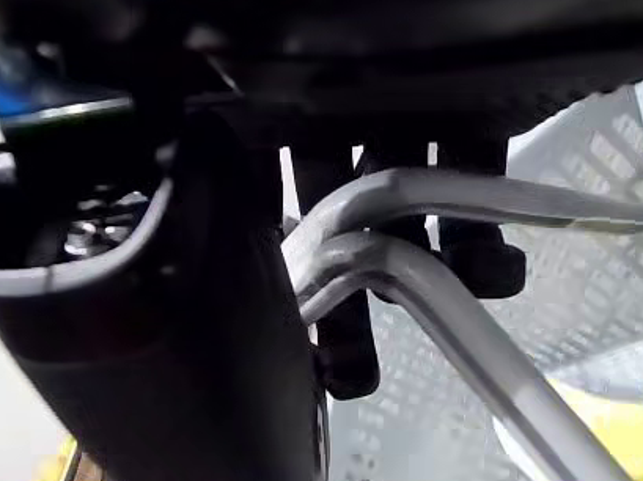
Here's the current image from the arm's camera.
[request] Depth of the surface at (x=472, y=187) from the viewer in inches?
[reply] About 3.8 in.
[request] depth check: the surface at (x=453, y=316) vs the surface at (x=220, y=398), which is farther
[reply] The surface at (x=453, y=316).
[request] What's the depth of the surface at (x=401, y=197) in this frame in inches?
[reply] About 3.5 in.
